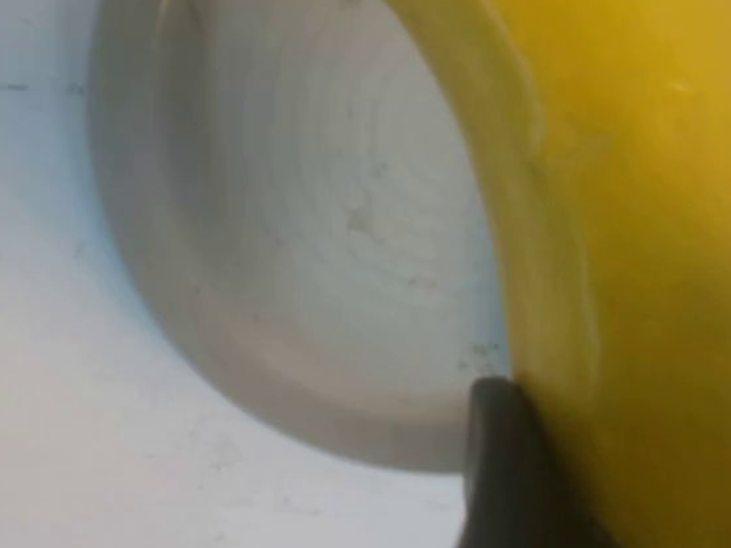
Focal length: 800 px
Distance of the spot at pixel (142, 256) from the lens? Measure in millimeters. 220 millimeters.
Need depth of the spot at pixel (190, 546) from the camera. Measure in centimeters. 25 centimeters.
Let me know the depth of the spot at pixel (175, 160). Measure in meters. 0.22 meters.
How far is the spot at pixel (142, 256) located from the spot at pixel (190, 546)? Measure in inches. 4 inches.
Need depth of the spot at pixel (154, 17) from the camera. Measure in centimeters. 21 centimeters.
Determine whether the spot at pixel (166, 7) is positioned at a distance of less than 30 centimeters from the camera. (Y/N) Y.
